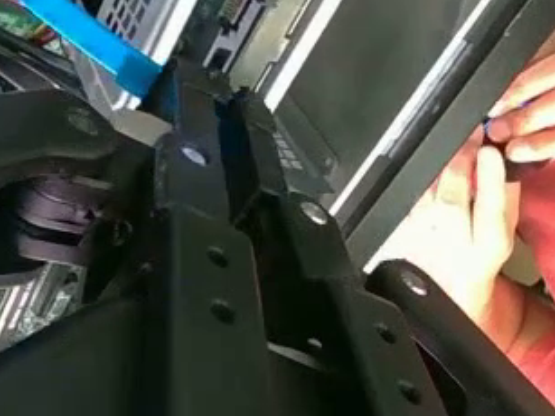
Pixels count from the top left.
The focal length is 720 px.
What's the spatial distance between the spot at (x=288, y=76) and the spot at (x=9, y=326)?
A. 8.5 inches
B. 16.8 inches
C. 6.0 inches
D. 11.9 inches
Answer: A
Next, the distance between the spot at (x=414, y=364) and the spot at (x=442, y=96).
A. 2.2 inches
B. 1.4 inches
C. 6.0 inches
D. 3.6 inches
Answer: C
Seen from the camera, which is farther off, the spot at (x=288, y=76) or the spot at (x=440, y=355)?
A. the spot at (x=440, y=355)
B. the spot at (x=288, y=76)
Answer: B
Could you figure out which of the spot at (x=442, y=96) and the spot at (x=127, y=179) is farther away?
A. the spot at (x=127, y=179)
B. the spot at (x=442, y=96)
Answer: B
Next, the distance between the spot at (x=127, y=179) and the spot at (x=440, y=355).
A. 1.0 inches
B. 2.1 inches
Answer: B
